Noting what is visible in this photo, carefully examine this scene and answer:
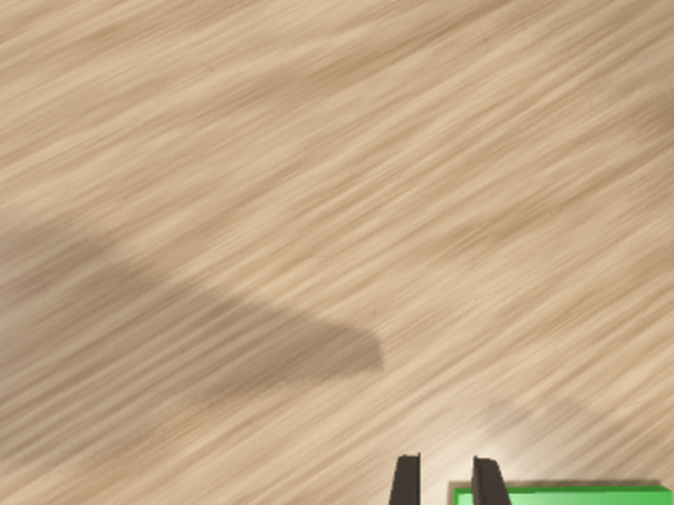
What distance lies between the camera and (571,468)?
0.622ft

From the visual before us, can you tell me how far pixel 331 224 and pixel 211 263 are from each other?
3.8cm

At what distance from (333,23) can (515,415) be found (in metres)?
0.140

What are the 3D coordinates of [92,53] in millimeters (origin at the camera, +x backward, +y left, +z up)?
(-180, 70, 58)

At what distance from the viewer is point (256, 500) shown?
180 mm

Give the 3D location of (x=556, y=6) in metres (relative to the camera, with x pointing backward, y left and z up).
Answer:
(-0.195, -0.075, 0.084)

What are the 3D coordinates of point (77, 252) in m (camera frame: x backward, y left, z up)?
(-0.178, 0.075, 0.000)

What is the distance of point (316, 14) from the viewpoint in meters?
0.187

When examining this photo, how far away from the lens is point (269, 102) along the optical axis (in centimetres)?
18.5

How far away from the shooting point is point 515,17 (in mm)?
193

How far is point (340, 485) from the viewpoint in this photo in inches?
7.17

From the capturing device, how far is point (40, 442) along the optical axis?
0.573 feet

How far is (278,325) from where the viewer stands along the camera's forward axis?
0.598 ft

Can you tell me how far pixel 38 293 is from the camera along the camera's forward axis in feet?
0.578
